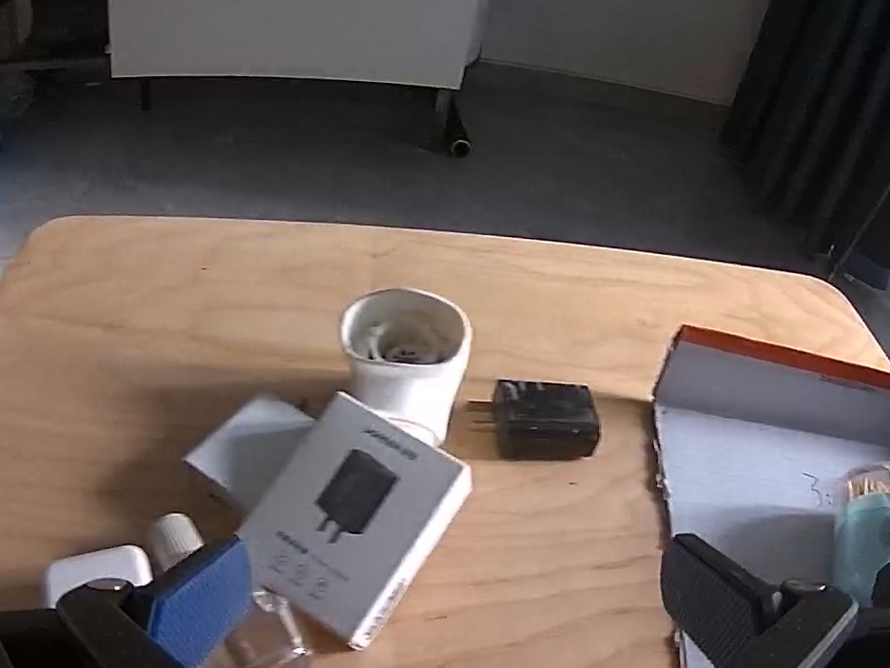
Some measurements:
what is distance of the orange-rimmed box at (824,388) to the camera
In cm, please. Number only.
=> 35.0
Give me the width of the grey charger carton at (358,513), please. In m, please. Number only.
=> 0.061
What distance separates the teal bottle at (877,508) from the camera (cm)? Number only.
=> 27.7
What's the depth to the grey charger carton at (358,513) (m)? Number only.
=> 0.242
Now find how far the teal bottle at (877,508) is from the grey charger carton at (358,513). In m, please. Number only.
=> 0.224
